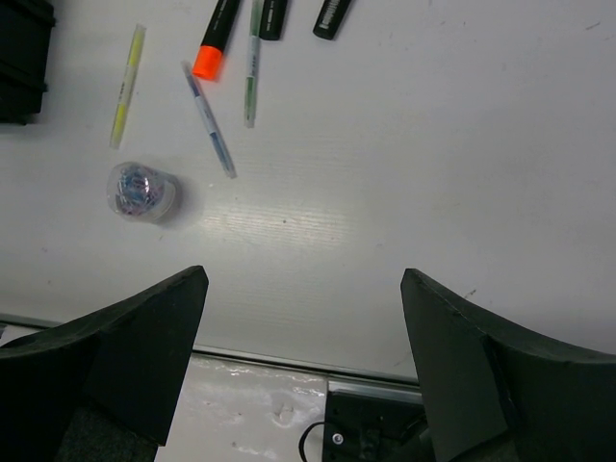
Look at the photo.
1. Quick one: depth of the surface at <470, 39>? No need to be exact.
36 centimetres.
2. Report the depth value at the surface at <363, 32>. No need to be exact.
39 centimetres.
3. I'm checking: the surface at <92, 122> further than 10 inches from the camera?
Yes.
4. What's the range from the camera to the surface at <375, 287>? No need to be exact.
36 centimetres.
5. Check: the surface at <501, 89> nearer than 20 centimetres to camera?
No.
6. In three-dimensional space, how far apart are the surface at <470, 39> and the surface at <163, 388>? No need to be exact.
39 centimetres.
